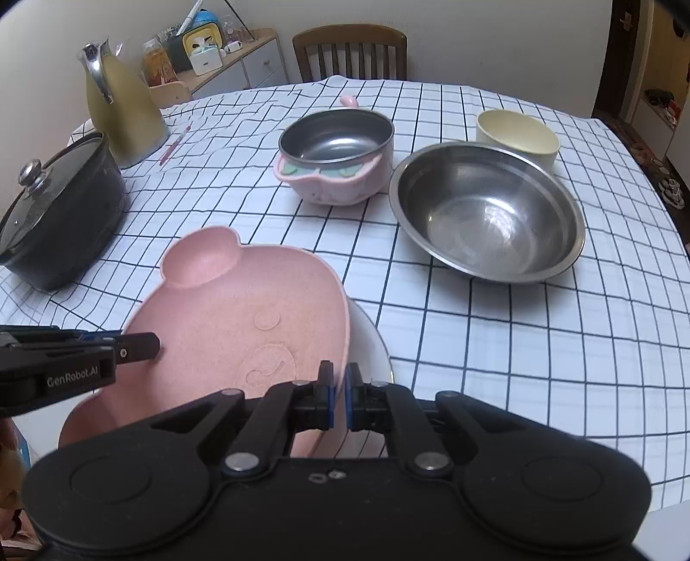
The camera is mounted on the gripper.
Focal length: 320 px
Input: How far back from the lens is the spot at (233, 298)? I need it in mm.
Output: Approx. 225 mm
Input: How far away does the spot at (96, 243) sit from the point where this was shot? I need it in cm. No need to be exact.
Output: Approx. 36 cm
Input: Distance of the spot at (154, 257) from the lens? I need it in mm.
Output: Approx. 351 mm
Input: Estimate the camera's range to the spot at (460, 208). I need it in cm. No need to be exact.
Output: Approx. 32 cm
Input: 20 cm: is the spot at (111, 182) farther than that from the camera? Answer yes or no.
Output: Yes
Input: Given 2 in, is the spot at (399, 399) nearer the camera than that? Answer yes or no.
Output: No
